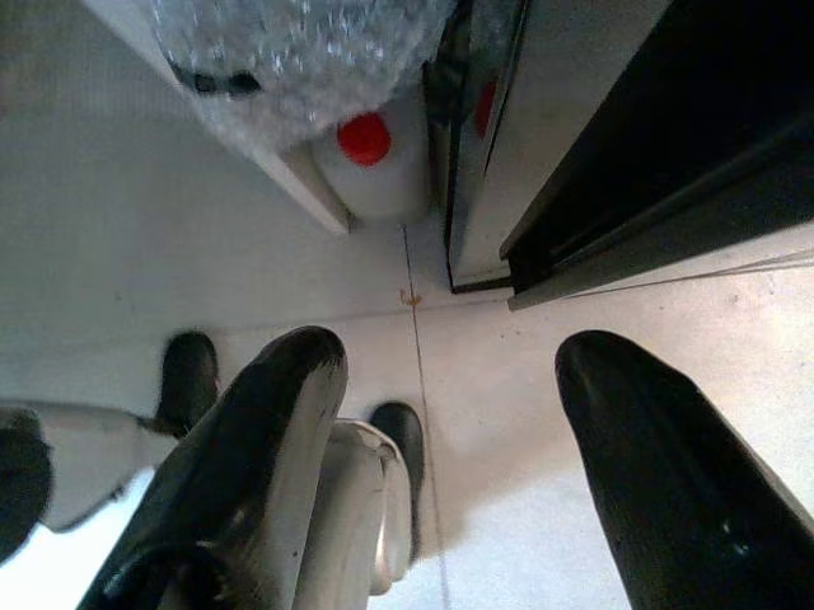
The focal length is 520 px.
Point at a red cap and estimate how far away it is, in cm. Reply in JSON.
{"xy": [375, 159], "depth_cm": 42.2}
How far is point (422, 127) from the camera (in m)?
0.415
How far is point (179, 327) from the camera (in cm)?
64.1
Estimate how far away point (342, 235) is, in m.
0.639
